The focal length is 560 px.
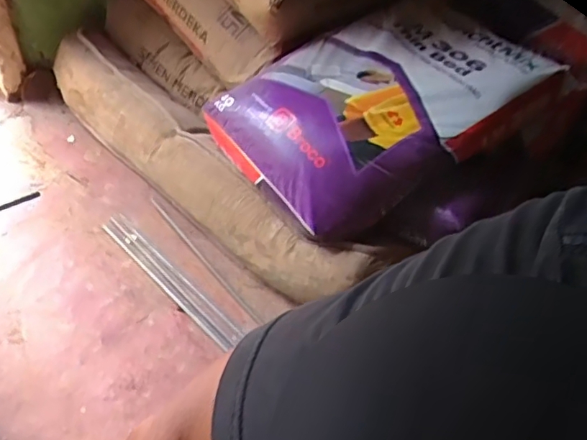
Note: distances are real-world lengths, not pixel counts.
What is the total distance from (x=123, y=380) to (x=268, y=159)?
410 mm

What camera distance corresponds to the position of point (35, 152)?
1178 millimetres

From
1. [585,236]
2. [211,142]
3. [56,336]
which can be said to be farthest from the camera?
[211,142]

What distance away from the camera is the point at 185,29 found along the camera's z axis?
1210mm

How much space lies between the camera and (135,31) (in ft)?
4.48

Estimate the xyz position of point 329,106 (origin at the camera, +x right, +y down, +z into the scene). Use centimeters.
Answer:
(5.7, -18.2, 90.3)

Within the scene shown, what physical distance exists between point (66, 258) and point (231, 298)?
0.946ft

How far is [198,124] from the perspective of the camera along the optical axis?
114.5 centimetres

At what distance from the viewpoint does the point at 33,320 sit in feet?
2.81

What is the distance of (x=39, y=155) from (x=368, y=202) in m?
0.72

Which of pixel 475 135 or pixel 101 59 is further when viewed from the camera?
pixel 101 59

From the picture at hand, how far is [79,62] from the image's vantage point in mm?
1217

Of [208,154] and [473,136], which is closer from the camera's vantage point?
[473,136]

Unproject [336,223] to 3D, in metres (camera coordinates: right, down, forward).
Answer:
(0.068, 0.006, 0.888)

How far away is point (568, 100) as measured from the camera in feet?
3.75

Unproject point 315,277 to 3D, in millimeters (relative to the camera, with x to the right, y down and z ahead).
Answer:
(34, 88, 857)

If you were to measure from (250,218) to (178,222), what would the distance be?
0.17 meters

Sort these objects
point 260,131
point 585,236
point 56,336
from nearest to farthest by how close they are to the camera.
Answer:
point 585,236 → point 56,336 → point 260,131

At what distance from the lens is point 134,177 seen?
3.682 feet

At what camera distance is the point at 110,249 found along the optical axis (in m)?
0.99

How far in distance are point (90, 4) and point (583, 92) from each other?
3.598ft

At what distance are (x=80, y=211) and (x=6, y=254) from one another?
0.15 meters

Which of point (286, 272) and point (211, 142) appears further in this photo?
point (211, 142)
